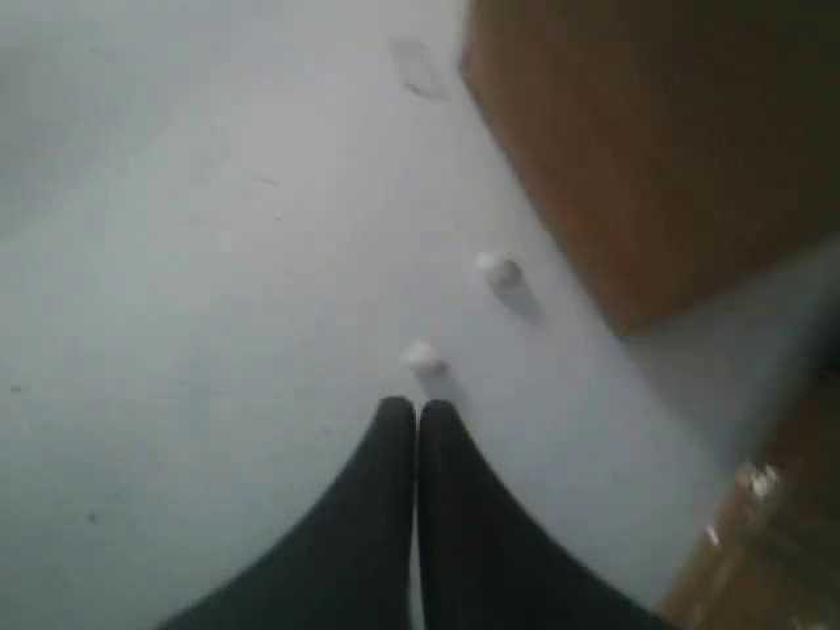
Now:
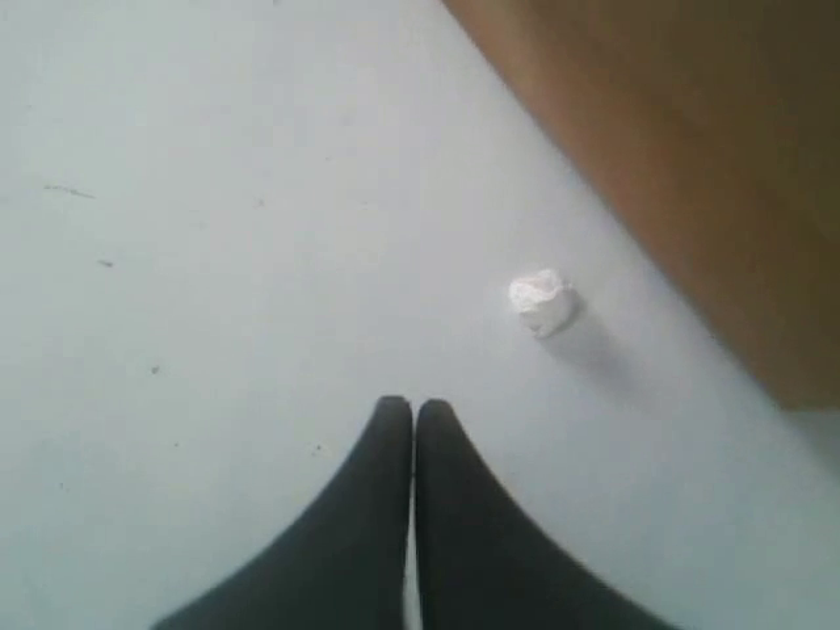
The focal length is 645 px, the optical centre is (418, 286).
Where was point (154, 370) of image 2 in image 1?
[287, 277]
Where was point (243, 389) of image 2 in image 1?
[329, 293]
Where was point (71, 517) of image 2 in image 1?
[236, 343]
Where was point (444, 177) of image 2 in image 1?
[452, 197]
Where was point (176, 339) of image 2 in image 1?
[300, 263]
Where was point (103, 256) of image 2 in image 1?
[271, 218]
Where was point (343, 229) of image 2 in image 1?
[393, 218]
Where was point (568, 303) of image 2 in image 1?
[510, 270]
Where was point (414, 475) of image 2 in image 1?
on the gripper
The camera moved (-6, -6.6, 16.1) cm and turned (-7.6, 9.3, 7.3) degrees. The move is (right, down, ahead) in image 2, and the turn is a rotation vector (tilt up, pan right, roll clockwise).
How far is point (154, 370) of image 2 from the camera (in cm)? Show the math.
Match in image 1: (287, 277)
Lens distortion: small
With the camera's turn undone = (287, 277) rotated by (7.6, -9.3, -7.3) degrees = (166, 213)
Disparity in y = 213 − 370 = -157 px
Pixels from centre = 213 − 286 = -73 px
Depth = (focal length × move down − pixels from centre × move ahead) ÷ disparity = (645 × (-6.6) − (-73) × 16.1) ÷ (-157) = (-4257 − (-1175.3)) ÷ (-157) = -3081.7 ÷ (-157) = 19.6 cm
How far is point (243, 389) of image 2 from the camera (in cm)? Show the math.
Match in image 1: (329, 293)
Lens distortion: small
With the camera's turn undone = (329, 293) rotated by (7.6, -9.3, -7.3) degrees = (214, 224)
Disparity in y = 224 − 389 = -165 px
Pixels from centre = 224 − 286 = -62 px
Depth = (focal length × move down − pixels from centre × move ahead) ÷ disparity = (645 × (-6.6) − (-62) × 16.1) ÷ (-165) = (-4257 − (-998.2)) ÷ (-165) = -3258.8 ÷ (-165) = 19.8 cm
